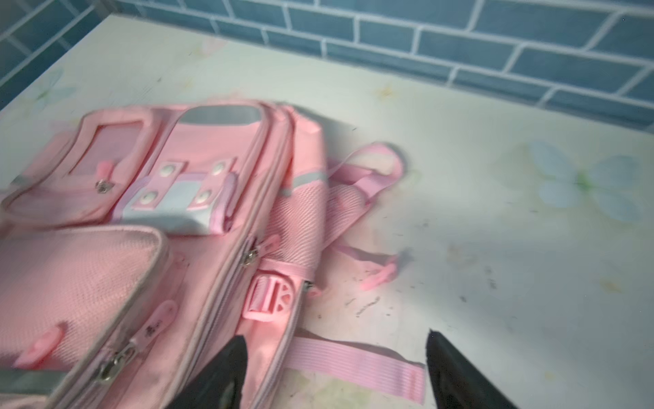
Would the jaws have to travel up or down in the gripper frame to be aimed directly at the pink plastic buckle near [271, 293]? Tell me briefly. Move down.
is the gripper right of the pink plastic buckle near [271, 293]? Yes
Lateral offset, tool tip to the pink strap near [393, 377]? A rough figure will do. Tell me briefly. 56 mm to the right, roughly.
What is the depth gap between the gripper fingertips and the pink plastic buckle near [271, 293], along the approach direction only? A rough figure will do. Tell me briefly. Looks like 78 mm.
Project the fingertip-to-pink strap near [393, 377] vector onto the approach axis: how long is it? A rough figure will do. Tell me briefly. 61 mm from the fingertips.
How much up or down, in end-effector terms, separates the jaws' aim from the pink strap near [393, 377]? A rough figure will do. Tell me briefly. You need 128 mm down.
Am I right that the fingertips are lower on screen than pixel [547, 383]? No.
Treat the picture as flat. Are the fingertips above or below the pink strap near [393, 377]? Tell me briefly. In the picture, the fingertips are above the pink strap near [393, 377].
